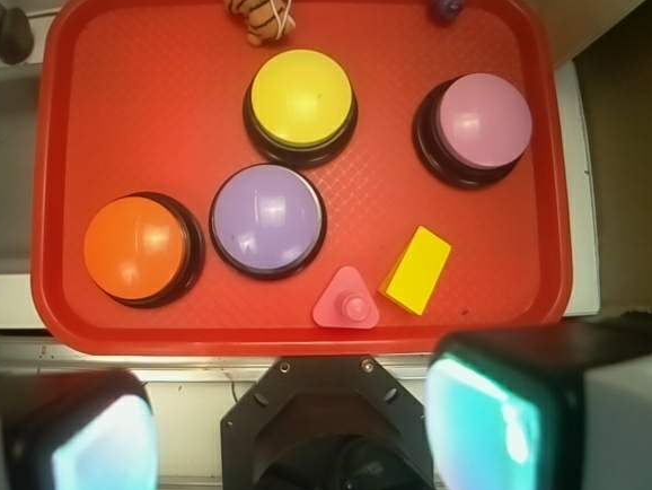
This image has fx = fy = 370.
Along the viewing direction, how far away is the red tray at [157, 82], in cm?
I'd estimate 28.1cm.
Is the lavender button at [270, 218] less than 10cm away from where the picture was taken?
No.
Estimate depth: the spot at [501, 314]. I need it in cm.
I'd say 29.4cm.
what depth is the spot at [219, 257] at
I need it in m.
It's about 0.273m away.
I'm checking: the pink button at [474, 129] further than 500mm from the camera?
No.
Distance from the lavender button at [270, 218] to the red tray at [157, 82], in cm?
I get 15.0cm.
